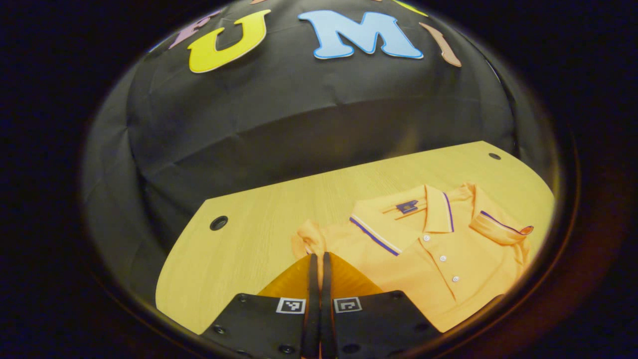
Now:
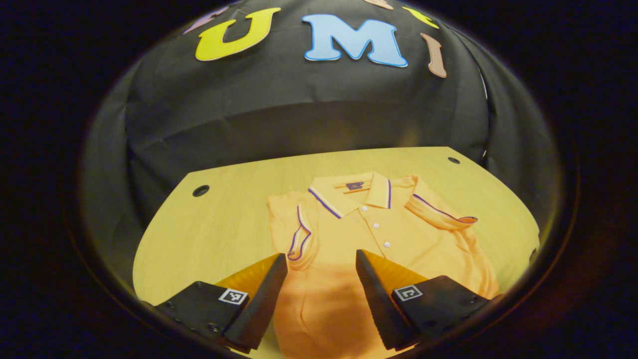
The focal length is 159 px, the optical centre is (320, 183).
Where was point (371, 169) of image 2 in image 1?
[419, 181]
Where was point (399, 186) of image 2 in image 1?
[457, 200]
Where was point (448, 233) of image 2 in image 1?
[510, 248]
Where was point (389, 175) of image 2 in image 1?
[440, 186]
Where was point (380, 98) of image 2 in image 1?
[408, 94]
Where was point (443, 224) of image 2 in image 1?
[507, 240]
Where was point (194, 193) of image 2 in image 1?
[212, 226]
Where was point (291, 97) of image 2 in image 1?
[309, 103]
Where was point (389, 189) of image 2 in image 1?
[448, 206]
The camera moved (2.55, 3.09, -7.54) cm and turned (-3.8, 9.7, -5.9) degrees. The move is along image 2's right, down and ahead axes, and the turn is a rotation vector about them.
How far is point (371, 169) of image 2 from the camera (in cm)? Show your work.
Match in image 1: (419, 181)
Lens distortion: too large to triangulate
Depth by eye ≈ 39.9 cm
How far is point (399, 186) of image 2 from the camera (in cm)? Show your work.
Match in image 1: (457, 200)
Lens distortion: too large to triangulate
Depth by eye ≈ 31.5 cm
